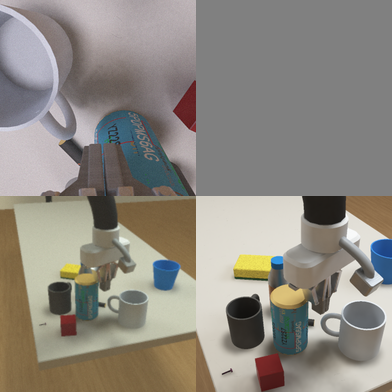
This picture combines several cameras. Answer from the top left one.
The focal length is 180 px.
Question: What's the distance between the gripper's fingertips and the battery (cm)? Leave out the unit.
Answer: 11.1

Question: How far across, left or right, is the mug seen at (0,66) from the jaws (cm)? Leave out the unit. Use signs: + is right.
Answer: -9.8

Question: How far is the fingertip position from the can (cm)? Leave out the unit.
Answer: 4.3

